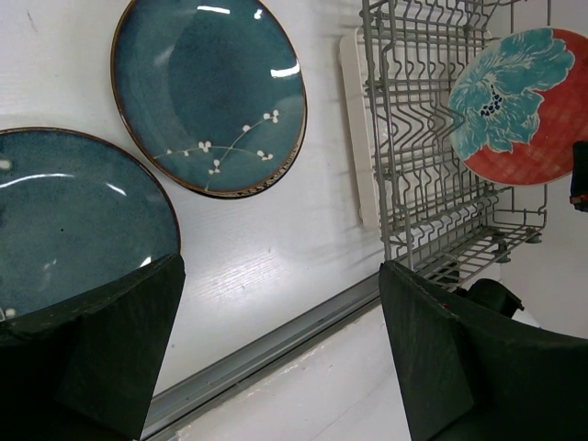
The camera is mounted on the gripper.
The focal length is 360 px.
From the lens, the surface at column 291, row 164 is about 45 cm away.
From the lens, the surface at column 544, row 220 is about 68 cm away.
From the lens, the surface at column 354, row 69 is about 48 cm away.
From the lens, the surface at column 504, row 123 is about 54 cm away.
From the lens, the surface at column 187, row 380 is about 42 cm away.
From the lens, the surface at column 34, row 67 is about 30 cm away.
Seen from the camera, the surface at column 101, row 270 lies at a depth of 34 cm.
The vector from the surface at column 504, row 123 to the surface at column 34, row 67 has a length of 59 cm.
